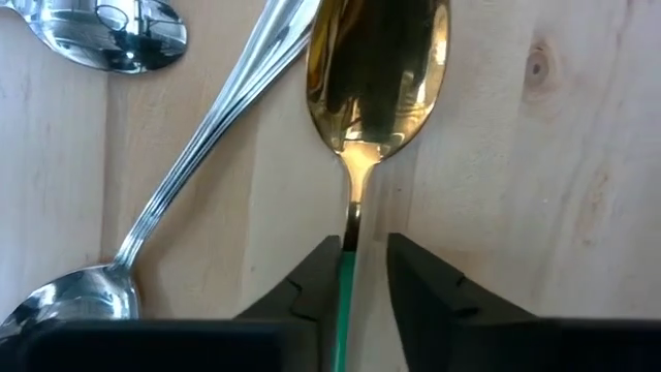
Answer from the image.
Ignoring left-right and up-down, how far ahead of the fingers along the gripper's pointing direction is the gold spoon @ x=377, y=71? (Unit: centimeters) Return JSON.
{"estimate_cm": 1.0}
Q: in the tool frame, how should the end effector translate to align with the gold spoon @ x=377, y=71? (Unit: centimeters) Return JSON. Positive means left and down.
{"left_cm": -0.3, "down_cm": -5.4}
